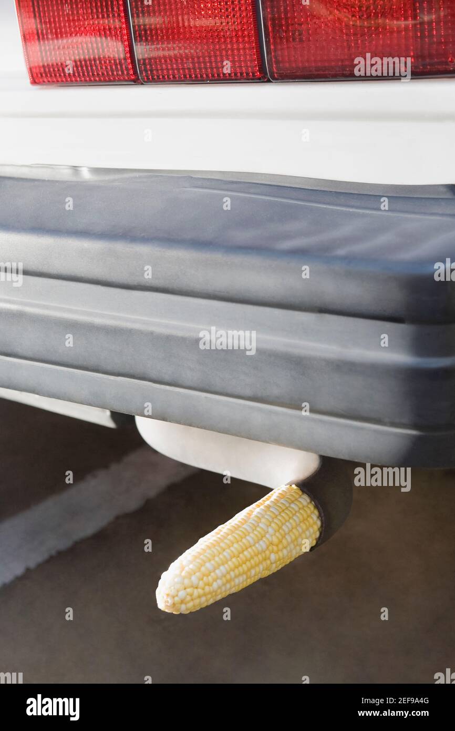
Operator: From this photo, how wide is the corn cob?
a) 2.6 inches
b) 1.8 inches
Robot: b
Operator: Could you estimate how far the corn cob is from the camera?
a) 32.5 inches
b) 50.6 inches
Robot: a
